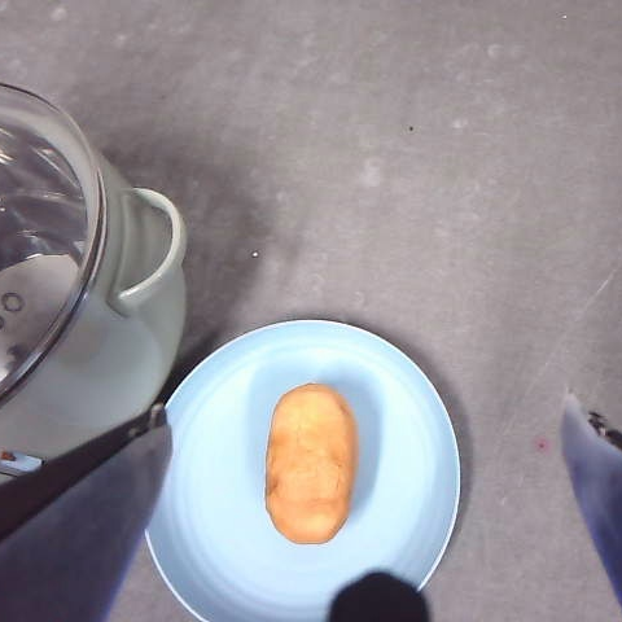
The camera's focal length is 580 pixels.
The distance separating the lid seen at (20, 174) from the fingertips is 37.4 cm.
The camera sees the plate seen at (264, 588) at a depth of 36.1 cm.
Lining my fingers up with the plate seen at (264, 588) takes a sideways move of 6.4 cm to the left.
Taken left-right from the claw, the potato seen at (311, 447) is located 3.3 cm to the left.
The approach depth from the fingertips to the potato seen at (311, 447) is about 17.1 cm.
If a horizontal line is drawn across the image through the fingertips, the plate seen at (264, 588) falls below it.
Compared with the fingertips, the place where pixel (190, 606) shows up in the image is lower.
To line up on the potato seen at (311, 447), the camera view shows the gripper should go down.
